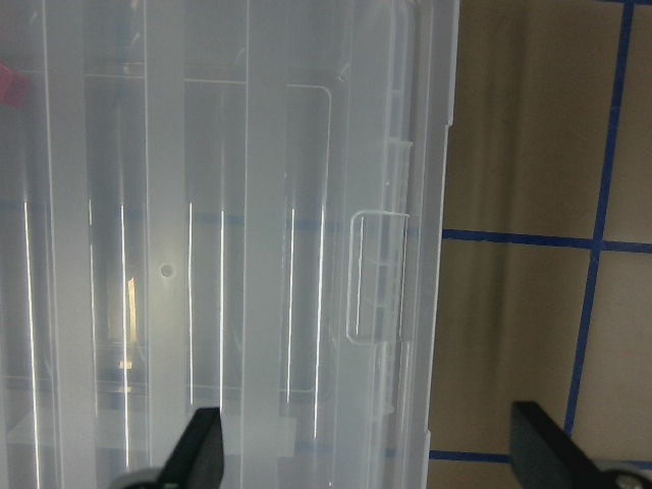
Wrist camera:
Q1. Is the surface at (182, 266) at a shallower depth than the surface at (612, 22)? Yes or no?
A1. yes

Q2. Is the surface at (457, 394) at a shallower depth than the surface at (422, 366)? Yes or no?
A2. no

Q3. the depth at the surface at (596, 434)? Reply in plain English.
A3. Around 0.50 meters.

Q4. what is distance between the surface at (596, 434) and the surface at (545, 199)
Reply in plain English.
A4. approx 0.26 meters

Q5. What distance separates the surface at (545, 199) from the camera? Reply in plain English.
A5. The surface at (545, 199) sits about 0.47 meters away.

